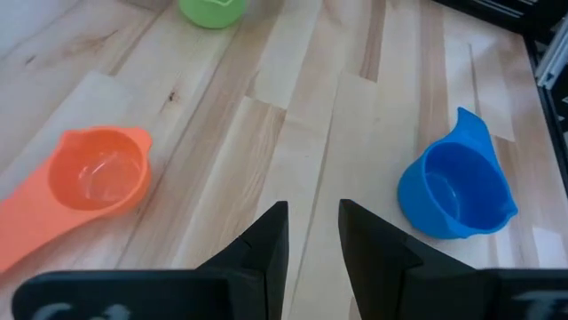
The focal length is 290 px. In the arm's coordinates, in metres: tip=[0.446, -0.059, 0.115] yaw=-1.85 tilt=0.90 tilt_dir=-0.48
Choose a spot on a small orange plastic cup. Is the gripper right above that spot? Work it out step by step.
Small orange plastic cup: at (87, 185)
Where the gripper would land: (262, 268)
Offset right in the picture ≈ -0.128 m
Offset up in the picture ≈ 0.049 m
Picture right, in the arm's axes = (cos(yaw), sin(yaw)) = (cos(-1.85), sin(-1.85)) = (-0.276, -0.961)
Picture up, in the arm's axes = (-sin(yaw), cos(yaw)) = (0.961, -0.276)
Move = offset right × picture right + offset up × picture up = -0.128 × (-0.276, -0.961) + 0.049 × (0.961, -0.276) = (0.082, 0.109) m
New position = tip + move = (0.446, -0.059) + (0.082, 0.109) = (0.528, 0.050) m
Length of the move = √(0.082² + 0.109²) = 0.136 m
Lined up (within 0.02 m)? 0.136 ≥ 0.02, so no
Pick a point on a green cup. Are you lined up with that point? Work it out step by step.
Green cup: at (214, 13)
Where the gripper would land: (262, 268)
Offset right in the picture ≈ -0.065 m
Offset up in the picture ≈ 0.233 m
Picture right, in the arm's axes = (cos(yaw), sin(yaw)) = (cos(-1.85), sin(-1.85)) = (-0.276, -0.961)
Picture up, in the arm's axes = (-sin(yaw), cos(yaw)) = (0.961, -0.276)
Move = offset right × picture right + offset up × picture up = -0.065 × (-0.276, -0.961) + 0.233 × (0.961, -0.276) = (0.242, -0.002) m
New position = tip + move = (0.446, -0.059) + (0.242, -0.002) = (0.688, -0.061) m
Length of the move = √(0.242² + (-0.002)²) = 0.242 m
Lined up (within 0.02 m)? 0.242 ≥ 0.02, so no
